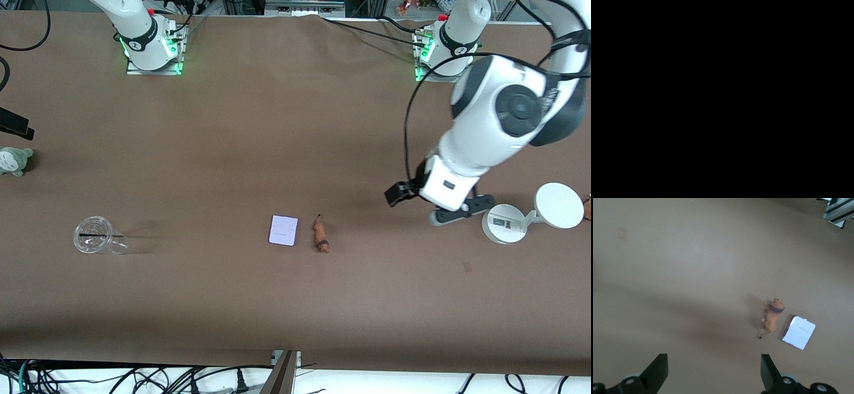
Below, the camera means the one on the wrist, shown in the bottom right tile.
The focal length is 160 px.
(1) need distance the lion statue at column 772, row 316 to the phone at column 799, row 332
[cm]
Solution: 12.2 cm
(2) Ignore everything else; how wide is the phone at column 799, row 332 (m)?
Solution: 0.078 m
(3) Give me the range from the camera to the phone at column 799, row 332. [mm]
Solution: 467 mm
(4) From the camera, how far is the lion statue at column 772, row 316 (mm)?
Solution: 416 mm
